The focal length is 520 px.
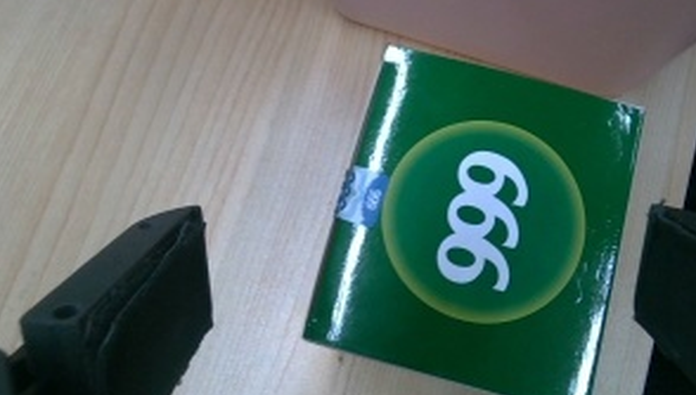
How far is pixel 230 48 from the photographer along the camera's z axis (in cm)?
23.4

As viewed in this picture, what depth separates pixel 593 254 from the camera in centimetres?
13.2

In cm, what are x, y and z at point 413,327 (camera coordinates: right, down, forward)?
(1.7, 3.3, 13.1)

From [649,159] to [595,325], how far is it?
0.114 m

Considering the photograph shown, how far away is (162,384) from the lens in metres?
0.080

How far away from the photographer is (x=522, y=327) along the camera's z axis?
12.9cm

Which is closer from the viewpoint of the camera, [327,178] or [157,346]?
[157,346]

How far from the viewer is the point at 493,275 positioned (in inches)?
5.19

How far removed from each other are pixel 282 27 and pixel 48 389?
0.199 m

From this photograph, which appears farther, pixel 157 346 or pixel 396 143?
pixel 396 143

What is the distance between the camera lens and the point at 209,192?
222mm

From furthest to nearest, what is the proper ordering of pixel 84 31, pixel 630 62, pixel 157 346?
1. pixel 84 31
2. pixel 630 62
3. pixel 157 346

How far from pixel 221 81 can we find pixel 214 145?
3.0cm

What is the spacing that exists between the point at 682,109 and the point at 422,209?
0.152 m

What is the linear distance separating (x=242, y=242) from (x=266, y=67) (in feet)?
0.258

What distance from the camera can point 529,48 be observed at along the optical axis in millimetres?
200

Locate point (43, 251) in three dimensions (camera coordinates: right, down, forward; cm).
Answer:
(-12.9, 2.3, 22.3)

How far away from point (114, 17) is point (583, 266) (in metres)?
0.226

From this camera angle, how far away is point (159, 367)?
0.257ft

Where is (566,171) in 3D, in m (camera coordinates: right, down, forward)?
(0.059, -0.007, 0.136)

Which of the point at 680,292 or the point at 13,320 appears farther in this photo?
the point at 13,320

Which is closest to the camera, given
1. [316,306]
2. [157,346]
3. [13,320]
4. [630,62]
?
[157,346]

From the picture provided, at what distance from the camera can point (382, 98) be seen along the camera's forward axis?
143 mm
